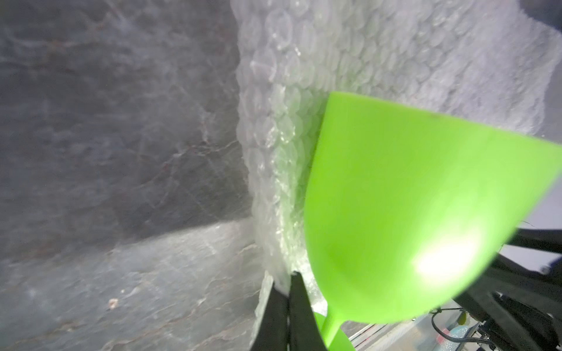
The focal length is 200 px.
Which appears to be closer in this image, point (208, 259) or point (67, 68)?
point (67, 68)

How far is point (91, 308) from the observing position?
9.2 cm

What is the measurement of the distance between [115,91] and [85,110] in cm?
1.1

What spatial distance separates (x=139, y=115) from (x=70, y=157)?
26mm

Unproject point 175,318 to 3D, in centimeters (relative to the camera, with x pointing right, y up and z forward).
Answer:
(-6.4, -8.2, 11.8)

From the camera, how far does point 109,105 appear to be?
0.226 feet

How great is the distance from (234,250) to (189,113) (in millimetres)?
78

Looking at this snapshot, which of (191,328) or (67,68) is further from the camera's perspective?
(191,328)

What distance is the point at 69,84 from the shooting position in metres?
0.063

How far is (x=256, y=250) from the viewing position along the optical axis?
0.127m

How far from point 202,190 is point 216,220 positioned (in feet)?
0.061

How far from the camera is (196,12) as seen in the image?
0.231ft

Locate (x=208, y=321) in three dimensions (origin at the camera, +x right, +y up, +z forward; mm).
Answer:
(-50, -93, 131)

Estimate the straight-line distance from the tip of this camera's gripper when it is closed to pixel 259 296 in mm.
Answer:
63

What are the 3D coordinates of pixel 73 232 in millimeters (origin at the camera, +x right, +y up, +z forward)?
(-84, -22, 78)

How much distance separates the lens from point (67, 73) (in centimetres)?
6.2

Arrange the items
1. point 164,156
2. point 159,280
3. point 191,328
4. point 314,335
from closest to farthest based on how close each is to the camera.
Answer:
point 314,335 → point 164,156 → point 159,280 → point 191,328

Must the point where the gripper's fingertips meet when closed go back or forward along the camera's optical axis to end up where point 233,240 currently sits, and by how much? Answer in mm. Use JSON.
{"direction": "forward", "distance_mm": 21}

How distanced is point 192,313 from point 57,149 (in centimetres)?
10.7

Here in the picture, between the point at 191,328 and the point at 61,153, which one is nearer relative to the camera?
the point at 61,153

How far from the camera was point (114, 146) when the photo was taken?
0.074 m

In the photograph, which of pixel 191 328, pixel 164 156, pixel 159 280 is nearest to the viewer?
pixel 164 156

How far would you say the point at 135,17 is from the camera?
0.210ft

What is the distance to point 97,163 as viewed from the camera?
0.074 meters

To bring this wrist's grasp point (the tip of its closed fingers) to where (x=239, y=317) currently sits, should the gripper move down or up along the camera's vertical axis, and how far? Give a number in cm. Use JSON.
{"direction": "down", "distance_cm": 4.9}

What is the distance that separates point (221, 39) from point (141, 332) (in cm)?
14.7

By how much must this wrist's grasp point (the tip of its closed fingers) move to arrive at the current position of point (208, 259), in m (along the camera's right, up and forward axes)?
(-0.043, 0.004, 0.018)
